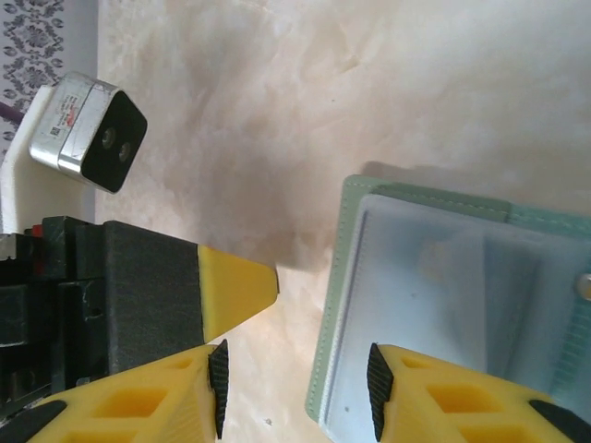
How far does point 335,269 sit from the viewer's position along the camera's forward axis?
153mm

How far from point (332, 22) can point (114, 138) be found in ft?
0.360

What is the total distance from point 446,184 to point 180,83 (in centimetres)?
23.7

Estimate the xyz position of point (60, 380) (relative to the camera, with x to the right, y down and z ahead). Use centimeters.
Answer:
(-8.3, 5.5, 12.7)

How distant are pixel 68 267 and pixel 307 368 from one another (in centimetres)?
10.9

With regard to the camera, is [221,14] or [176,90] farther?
[176,90]

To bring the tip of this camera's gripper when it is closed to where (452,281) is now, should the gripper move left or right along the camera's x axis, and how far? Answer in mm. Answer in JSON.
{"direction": "right", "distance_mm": 43}

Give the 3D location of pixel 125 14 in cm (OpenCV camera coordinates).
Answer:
(-19.1, -23.7, 40.3)

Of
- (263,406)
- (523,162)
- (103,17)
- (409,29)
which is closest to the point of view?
(523,162)

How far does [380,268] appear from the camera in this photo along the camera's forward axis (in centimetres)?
12.1

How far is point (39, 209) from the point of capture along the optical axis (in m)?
0.150

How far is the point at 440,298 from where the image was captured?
4.10 inches

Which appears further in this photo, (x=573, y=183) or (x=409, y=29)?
(x=409, y=29)

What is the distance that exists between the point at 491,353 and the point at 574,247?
3.3 cm

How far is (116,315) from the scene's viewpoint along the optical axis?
12.7 cm

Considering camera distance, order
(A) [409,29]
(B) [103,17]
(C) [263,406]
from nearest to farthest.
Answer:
1. (A) [409,29]
2. (C) [263,406]
3. (B) [103,17]

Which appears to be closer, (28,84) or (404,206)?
(404,206)

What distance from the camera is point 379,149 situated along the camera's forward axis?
0.136 m

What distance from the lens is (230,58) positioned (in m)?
0.222

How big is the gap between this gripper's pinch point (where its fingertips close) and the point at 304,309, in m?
0.076

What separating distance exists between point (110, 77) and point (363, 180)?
1.445 feet

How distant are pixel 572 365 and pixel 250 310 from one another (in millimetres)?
108

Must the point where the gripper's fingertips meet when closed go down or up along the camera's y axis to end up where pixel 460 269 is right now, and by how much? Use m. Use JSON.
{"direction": "up", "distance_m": 0.023}

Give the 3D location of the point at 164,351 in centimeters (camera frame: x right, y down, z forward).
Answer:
(-4.6, 4.5, 12.8)

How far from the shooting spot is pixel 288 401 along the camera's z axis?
0.179 m

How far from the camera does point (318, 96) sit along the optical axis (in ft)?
0.532

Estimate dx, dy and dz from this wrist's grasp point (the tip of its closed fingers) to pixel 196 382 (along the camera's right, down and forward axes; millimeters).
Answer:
(-21, -4, -20)
